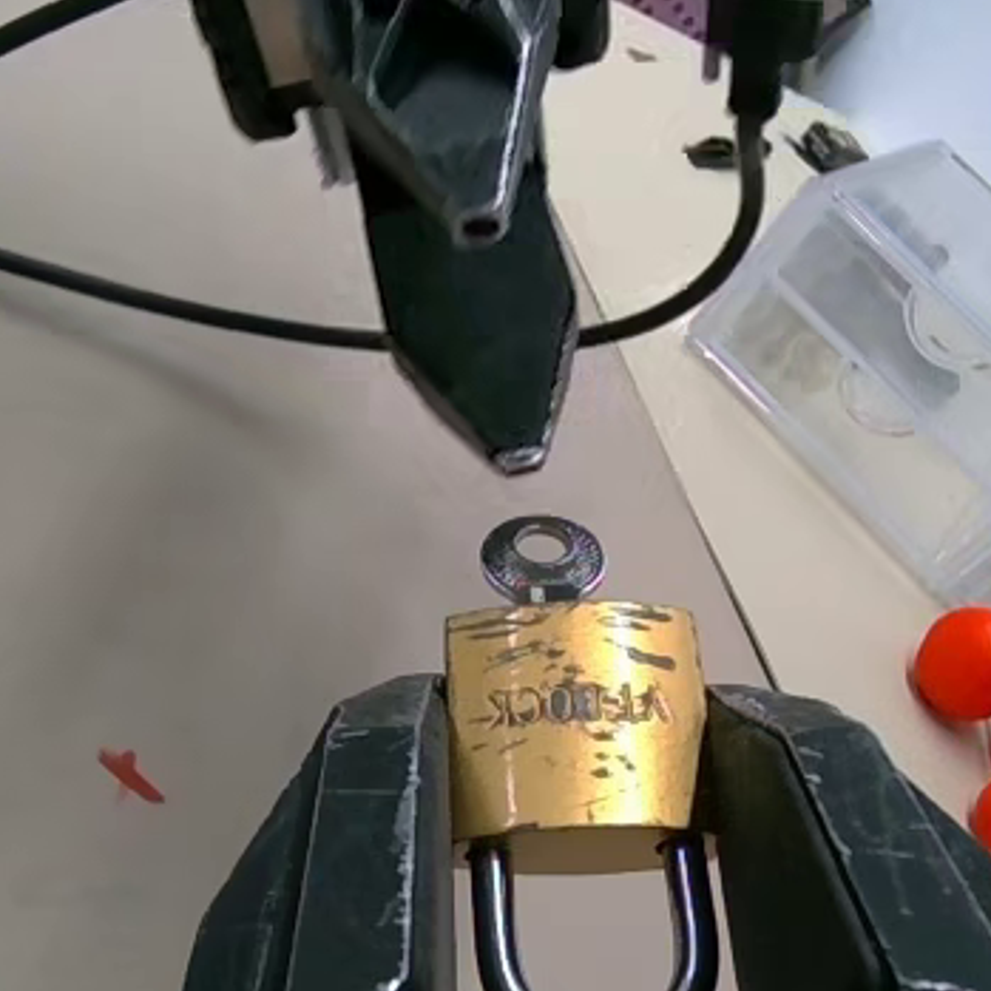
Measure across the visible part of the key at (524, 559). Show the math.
Physical span ≈ 1.2 cm
Edge pixels: (481, 559), (603, 559)
Apparent span = 603 - 481 = 122 px
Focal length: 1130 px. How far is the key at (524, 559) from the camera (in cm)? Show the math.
Distance = focal length * physical span / apparent span = 1130 * 1.2 / 122 = 11.1 cm
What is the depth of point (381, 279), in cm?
15.8
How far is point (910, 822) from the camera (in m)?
0.07
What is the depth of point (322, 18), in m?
0.14
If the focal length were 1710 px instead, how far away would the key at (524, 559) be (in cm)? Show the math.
Distance = focal length * physical span / apparent span = 1710 * 1.2 / 122 = 16.8 cm
